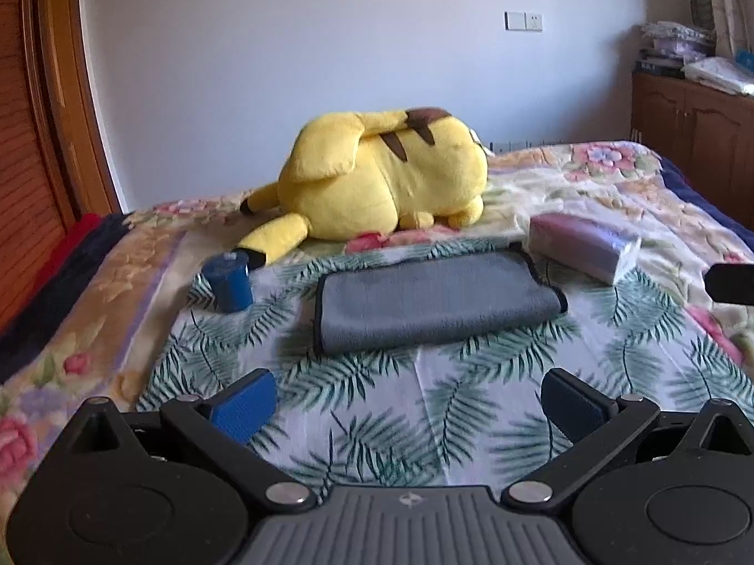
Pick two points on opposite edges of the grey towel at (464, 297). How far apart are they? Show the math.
Real span ≈ 28.5 cm
Endpoints: (315, 315), (550, 287)
Apparent span = √((550 − 315)² + (315 − 287)²) = 237 px
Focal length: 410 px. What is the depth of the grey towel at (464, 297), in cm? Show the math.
Distance from the camera = focal length × real span / apparent span = 410 × 28.5 / 237 = 49.3 cm
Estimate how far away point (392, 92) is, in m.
1.56
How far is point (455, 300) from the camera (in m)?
0.49
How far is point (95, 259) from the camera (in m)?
0.62
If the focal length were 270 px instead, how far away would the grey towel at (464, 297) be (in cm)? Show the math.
Distance from the camera = focal length × real span / apparent span = 270 × 28.5 / 237 = 32.5 cm
